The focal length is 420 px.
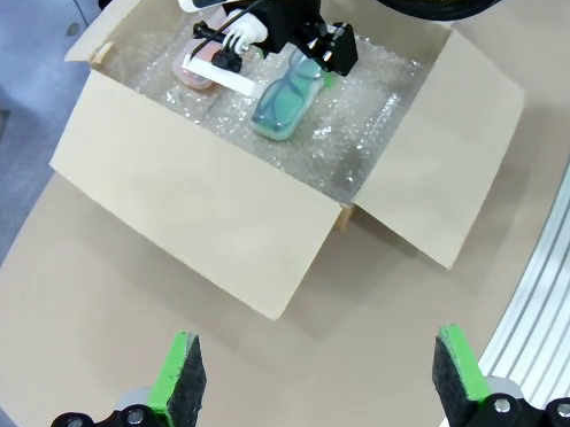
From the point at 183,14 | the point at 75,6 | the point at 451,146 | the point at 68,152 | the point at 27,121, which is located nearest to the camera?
the point at 451,146

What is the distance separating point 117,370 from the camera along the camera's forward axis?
0.46m

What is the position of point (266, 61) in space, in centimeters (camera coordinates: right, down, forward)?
(-2.7, -20.5, 53.6)

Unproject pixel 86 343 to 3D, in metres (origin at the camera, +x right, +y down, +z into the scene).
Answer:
(-0.252, 0.161, 0.468)

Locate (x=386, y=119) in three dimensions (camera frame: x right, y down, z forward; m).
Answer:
(0.124, -0.116, 0.495)

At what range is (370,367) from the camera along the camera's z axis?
43.6cm

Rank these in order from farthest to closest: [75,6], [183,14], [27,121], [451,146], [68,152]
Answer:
[75,6] → [27,121] → [183,14] → [68,152] → [451,146]

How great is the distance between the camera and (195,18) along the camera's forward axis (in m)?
0.56

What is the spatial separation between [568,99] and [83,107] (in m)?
0.66

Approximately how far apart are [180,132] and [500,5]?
1.746 ft

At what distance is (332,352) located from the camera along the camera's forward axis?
0.44 meters

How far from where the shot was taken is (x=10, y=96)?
1.65 meters

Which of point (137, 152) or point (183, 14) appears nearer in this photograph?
point (137, 152)

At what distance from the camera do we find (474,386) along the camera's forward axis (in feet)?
0.32

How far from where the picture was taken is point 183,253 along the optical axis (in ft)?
1.35

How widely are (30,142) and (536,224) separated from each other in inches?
72.11

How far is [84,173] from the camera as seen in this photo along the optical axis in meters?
0.44

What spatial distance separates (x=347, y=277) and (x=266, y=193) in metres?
0.14

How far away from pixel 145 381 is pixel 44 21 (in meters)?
2.11

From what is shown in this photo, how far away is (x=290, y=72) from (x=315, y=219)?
212mm

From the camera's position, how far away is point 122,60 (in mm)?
496

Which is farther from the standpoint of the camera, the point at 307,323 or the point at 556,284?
the point at 556,284

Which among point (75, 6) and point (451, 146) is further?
point (75, 6)
